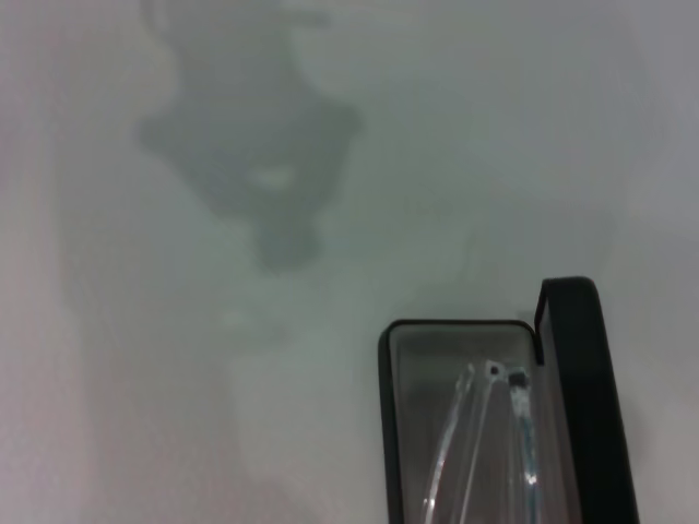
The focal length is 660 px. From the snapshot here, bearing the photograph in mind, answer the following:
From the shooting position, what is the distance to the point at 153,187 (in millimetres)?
294

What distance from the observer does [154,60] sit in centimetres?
31.8

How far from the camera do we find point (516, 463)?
25.9cm

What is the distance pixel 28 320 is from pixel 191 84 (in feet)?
0.434

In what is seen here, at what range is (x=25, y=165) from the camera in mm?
283

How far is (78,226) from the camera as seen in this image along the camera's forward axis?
0.277m

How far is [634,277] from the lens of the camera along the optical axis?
1.085ft

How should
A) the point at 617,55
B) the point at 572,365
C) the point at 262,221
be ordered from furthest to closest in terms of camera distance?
the point at 617,55 > the point at 262,221 > the point at 572,365

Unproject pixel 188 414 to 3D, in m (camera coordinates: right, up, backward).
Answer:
(-0.066, -0.059, -0.259)

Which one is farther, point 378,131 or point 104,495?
point 378,131

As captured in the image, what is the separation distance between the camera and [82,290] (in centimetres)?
26.7

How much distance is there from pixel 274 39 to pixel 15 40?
119 millimetres

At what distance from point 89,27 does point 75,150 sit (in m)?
0.066

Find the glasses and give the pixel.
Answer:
(471, 436)

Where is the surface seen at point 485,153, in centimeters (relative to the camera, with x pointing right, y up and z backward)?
(6.6, 5.7, -34.2)

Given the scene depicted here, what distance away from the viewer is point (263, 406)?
267 mm

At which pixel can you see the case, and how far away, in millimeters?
[384, 416], 267 millimeters

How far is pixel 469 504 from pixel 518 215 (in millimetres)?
145

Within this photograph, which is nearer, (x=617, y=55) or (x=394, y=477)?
(x=394, y=477)
